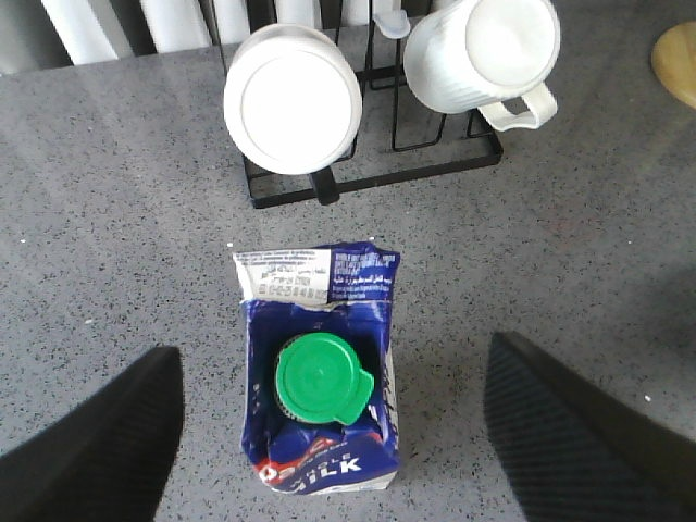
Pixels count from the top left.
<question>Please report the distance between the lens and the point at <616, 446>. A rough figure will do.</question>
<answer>Roughly 7 cm.</answer>
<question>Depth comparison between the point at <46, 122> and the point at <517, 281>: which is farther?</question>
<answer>I'd go with the point at <46, 122>.</answer>
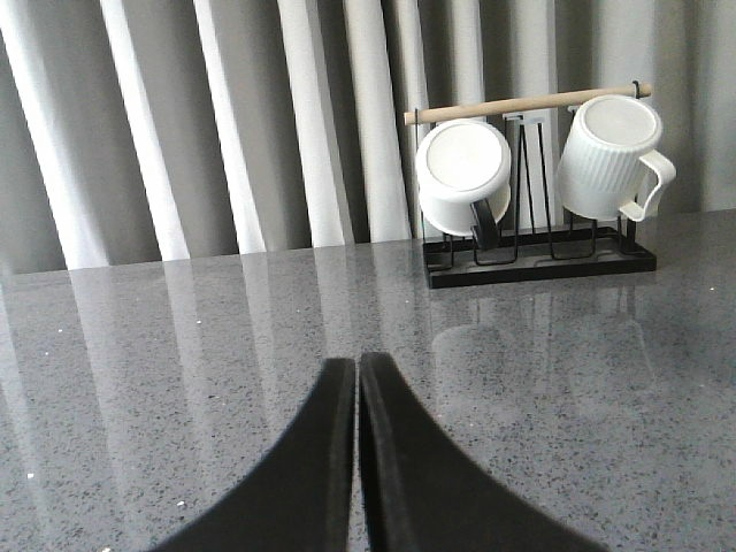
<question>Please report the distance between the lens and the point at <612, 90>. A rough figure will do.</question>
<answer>Roughly 57 cm.</answer>
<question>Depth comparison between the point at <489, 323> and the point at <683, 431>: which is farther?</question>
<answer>I'd go with the point at <489, 323>.</answer>
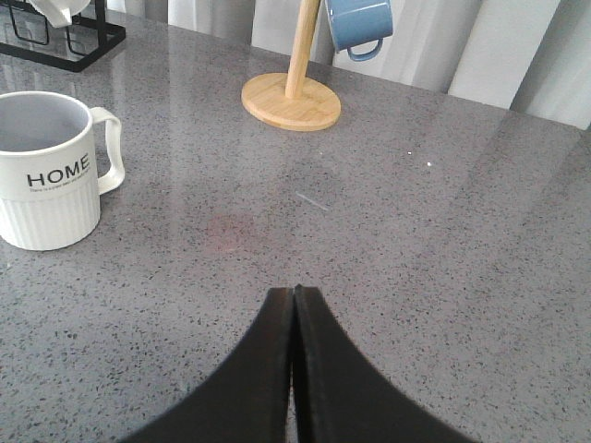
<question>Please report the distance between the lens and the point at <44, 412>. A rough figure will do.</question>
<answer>Roughly 27 cm.</answer>
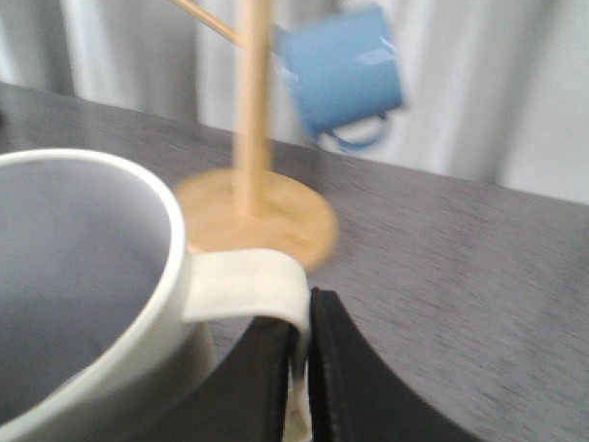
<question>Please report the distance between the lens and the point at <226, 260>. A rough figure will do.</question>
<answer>Roughly 12 cm.</answer>
